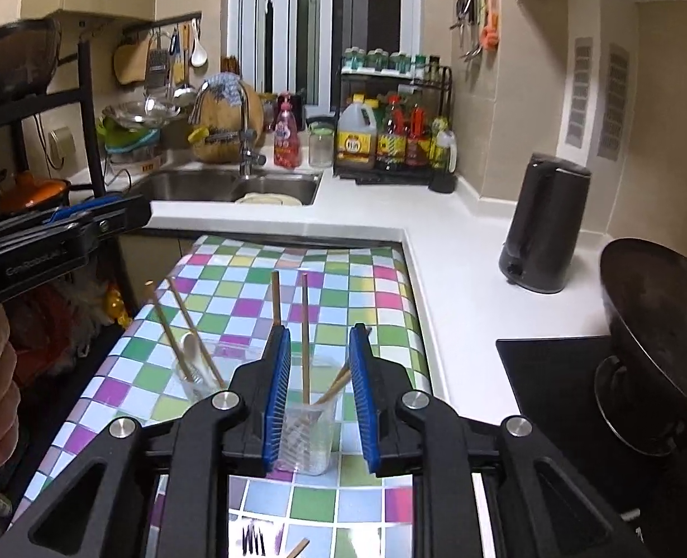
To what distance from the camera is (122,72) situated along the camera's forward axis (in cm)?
103.3

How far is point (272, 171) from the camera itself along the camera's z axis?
3.935 feet

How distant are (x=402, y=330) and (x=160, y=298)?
0.453 m

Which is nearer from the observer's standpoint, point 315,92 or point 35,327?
point 35,327

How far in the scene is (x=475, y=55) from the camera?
785 mm

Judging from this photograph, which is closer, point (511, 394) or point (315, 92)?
point (511, 394)

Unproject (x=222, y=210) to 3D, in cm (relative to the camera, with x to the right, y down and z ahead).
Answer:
(-31.8, -17.9, 84.8)

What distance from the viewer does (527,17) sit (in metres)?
0.585

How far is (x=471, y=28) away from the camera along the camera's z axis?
76.9 centimetres

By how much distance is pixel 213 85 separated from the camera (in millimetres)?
909

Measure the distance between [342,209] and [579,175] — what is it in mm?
590

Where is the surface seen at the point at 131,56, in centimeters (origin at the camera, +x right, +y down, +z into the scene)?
(-87.9, -92.7, 100.5)

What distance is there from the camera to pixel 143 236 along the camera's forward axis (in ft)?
2.783

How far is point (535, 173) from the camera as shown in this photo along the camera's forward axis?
0.494 meters

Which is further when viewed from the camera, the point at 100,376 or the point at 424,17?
the point at 424,17

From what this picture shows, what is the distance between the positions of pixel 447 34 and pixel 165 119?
111.1cm

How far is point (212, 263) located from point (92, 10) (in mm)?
954

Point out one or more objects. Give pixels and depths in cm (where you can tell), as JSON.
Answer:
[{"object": "checkered cloth", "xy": [346, 279], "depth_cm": 68.4}, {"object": "white L-shaped counter", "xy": [458, 245], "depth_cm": 74.5}, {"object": "black wok", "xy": [676, 329]}, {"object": "dark kettle", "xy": [542, 228], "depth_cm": 53.8}, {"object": "double sink", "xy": [229, 186]}, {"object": "pale spoon", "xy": [190, 348], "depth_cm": 29.7}]
